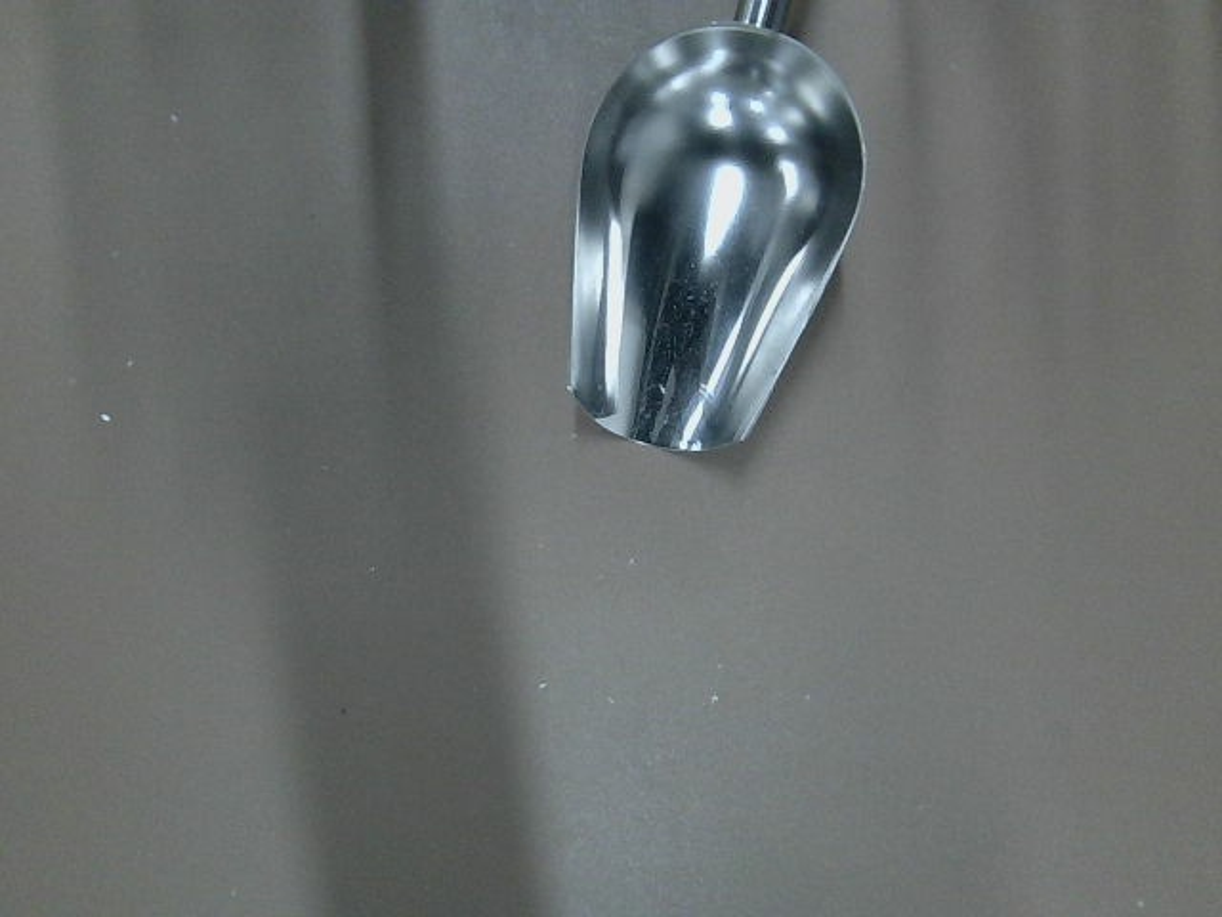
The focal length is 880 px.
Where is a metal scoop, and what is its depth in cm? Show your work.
Pixel: (722, 172)
Edges: (580, 212), (846, 235)
Span in pixels = √((846 - 580)² + (235 - 212)²) = 267 px
Physical span ≈ 9.2 cm
Depth = focal length × physical span / span in pixels = 880 × 9.2 / 267 = 30.3 cm
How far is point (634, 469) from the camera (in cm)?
34.0
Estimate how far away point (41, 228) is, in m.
0.34
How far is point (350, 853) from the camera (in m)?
0.35
